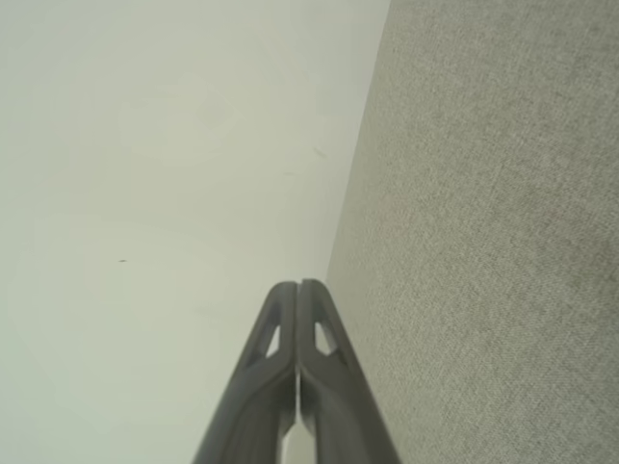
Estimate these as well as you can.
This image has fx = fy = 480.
depth of point (x=612, y=445) ... 13.3 centimetres
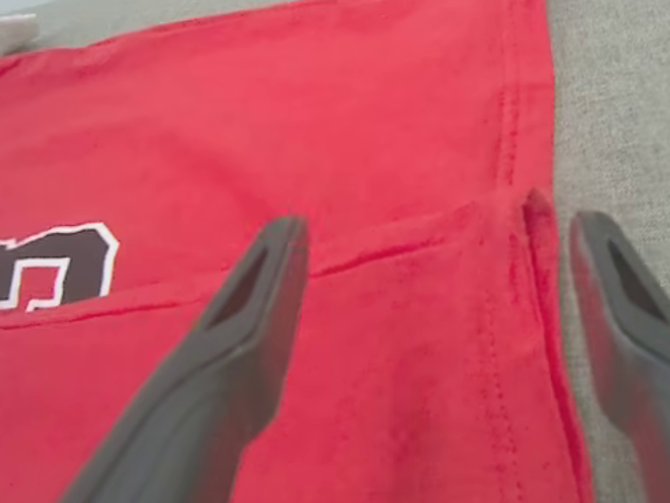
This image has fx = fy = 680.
depth of point (x=261, y=346) ... 9.1 centimetres
